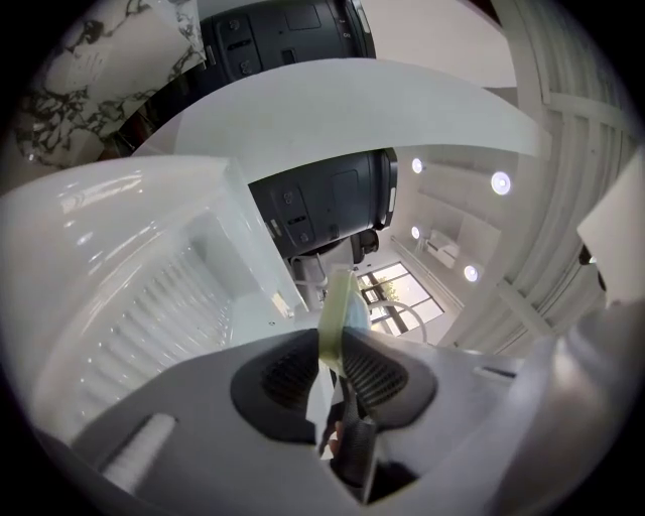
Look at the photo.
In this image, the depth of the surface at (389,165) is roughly fifty-four centimetres.
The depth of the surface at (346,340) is ten centimetres.
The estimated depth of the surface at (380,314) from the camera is five hundred ten centimetres.
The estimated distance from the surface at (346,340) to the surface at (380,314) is five hundred seventy-four centimetres.
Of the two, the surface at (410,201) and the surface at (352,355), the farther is the surface at (410,201).
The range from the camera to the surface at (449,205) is four hundred seven centimetres.
